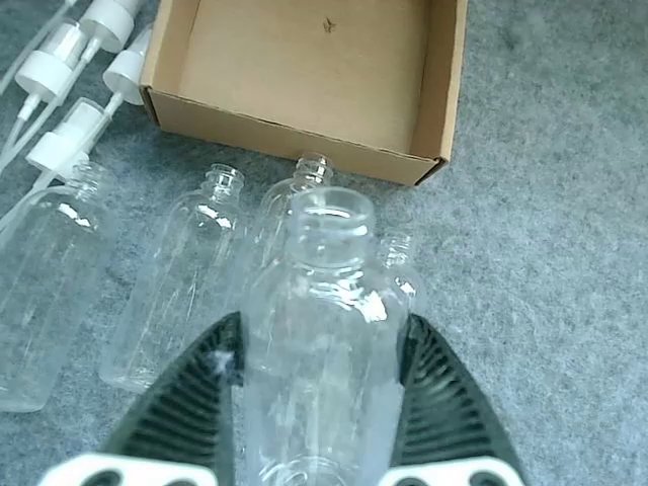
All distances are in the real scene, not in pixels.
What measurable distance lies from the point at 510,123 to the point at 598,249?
0.319 feet

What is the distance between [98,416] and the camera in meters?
0.216

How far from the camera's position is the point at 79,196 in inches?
9.26

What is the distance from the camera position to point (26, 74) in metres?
0.226

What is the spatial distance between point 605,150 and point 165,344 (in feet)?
0.979

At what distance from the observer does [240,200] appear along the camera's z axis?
251 millimetres

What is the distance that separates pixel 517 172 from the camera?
0.288m

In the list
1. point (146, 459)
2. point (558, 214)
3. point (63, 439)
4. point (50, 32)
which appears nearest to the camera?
point (146, 459)

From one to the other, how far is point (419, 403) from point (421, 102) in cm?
22.1

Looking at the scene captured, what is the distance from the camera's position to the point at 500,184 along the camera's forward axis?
0.284 m

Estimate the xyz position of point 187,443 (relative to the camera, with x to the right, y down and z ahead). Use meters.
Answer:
(-0.027, 0.037, 0.084)

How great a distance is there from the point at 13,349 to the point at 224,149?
0.466 ft

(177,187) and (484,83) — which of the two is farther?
(484,83)

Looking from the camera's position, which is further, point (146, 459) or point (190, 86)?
point (190, 86)

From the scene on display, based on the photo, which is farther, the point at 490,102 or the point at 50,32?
the point at 490,102

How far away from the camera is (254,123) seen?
22.6cm

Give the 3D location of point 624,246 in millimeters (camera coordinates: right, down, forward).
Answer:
(184, 2, 292)

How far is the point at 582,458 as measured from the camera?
257 millimetres

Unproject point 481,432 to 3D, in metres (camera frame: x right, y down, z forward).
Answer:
(0.027, 0.035, 0.084)

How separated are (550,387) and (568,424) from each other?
0.89 inches

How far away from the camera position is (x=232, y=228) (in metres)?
0.247

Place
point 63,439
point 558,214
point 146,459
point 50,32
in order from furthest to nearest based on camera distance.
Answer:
point 558,214 → point 50,32 → point 63,439 → point 146,459

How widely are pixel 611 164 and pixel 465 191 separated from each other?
109 mm
